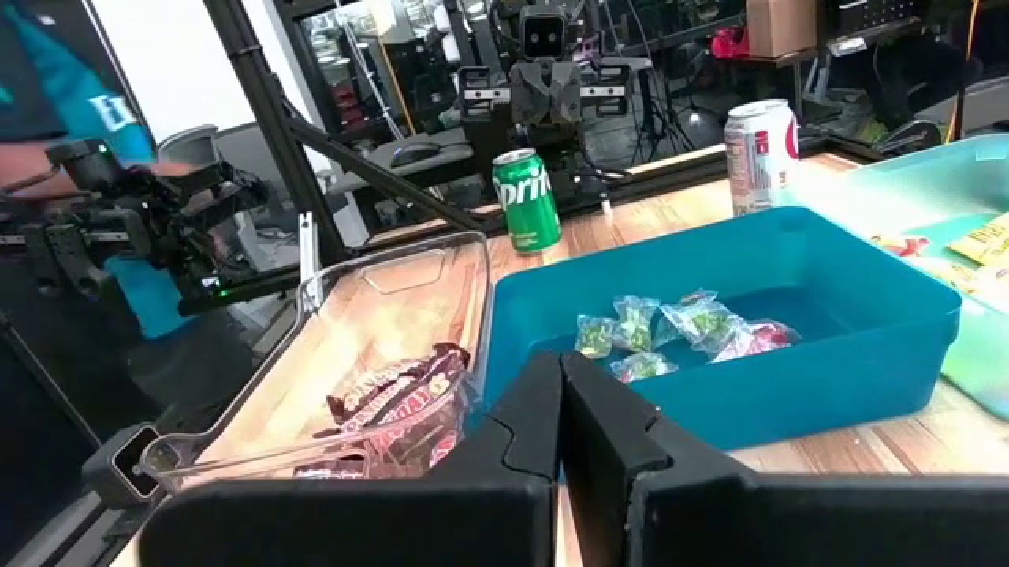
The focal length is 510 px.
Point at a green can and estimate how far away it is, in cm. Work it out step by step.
Pixel: (524, 191)
Endpoints: (512, 152), (542, 247)
Size in pixels = √((542 − 512)² + (247 − 152)²) = 100 px
True size ≈ 12.1 cm
Distance = focal length × true size / size in pixels = 510 × 12.1 / 100 = 61.7 cm
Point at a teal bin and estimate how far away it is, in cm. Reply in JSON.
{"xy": [793, 273], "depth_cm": 42.1}
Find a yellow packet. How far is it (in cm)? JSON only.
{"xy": [982, 244], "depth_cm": 38.0}
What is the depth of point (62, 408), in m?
1.972
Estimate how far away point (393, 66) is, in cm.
351.6
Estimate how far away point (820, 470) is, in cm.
26.7
